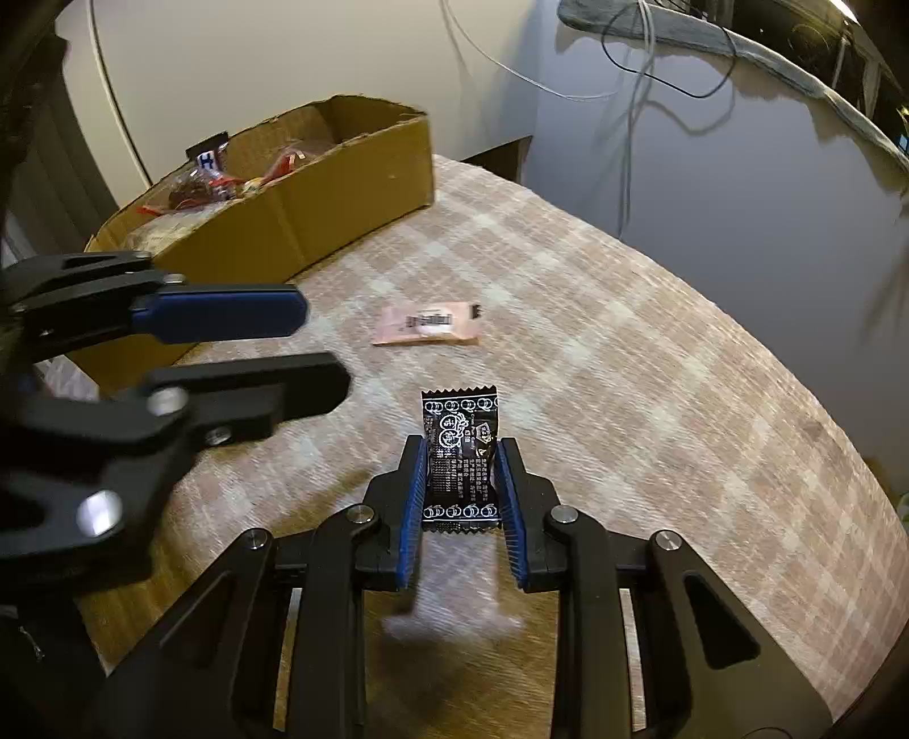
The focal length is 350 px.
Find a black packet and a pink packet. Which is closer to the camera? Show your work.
Black packet: pixel (459, 419), depth ≈ 12.5 cm
Pink packet: pixel (408, 322), depth ≈ 16.1 cm
Comparison: 12.5 < 16.1
Answer: black packet
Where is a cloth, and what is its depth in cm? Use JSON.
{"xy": [651, 409], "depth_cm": 13.3}
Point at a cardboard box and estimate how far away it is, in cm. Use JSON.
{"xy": [374, 178], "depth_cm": 17.4}
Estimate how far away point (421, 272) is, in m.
0.181
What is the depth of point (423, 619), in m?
0.095
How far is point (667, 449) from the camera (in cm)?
12.3
